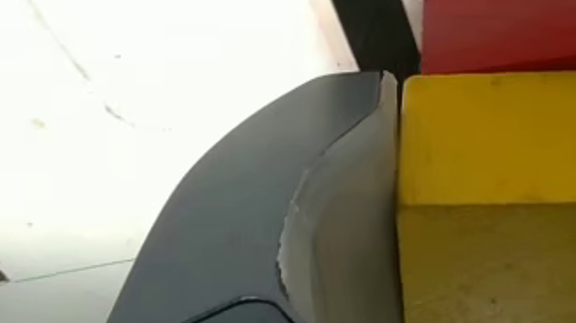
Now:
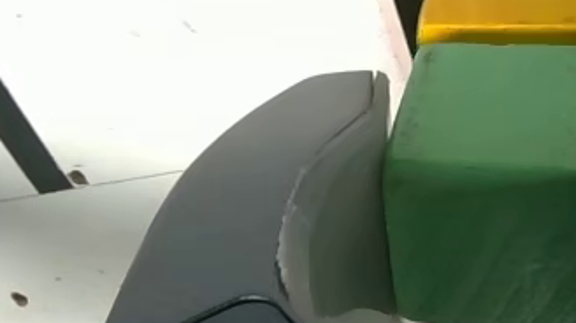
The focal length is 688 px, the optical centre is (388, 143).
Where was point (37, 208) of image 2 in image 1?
out of view
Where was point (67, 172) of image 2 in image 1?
out of view
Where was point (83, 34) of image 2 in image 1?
out of view
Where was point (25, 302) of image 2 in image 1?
out of view
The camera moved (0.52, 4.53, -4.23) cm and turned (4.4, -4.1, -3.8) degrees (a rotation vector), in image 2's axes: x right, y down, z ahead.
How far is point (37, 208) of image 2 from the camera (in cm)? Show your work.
Match in image 1: out of view, so can't triangulate
Depth ≈ 32.1 cm
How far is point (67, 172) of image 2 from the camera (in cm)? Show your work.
Match in image 1: out of view, so can't triangulate
Depth ≈ 30.5 cm
